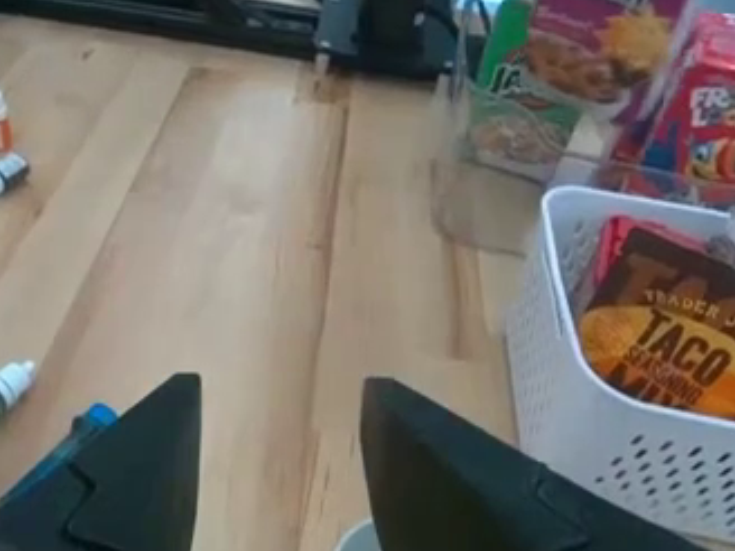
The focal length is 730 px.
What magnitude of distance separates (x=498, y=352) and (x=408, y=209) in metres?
0.132

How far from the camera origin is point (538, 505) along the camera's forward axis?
70 mm

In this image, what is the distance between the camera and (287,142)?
0.547 metres

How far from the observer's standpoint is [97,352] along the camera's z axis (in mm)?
359

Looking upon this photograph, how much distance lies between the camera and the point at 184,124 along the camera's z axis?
53.8 centimetres

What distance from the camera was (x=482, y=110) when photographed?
0.488 m

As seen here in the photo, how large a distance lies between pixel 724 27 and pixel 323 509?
1.306 feet

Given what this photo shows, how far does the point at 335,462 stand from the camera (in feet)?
1.130

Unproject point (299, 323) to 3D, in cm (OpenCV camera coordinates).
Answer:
(-3.9, 2.7, 40.7)

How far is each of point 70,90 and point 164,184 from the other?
14.6cm

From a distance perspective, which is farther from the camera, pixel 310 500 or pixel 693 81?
pixel 693 81

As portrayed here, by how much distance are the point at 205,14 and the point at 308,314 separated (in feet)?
1.202

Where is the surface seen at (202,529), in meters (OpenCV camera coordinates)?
(-0.070, 0.109, 0.302)

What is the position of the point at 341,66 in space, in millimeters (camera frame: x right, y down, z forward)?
(-25, -186, 652)

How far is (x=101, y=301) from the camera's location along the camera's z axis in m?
0.385

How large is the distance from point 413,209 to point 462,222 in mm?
34

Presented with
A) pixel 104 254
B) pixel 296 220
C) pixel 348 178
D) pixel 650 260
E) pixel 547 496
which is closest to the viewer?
pixel 547 496

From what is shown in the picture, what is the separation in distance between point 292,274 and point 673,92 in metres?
0.258

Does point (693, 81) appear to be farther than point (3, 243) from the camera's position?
Yes

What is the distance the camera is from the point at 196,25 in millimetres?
637

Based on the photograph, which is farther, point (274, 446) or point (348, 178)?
point (348, 178)

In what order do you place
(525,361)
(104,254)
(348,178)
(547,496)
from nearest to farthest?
(547,496), (525,361), (104,254), (348,178)

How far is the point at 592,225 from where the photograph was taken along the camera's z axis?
0.408 meters
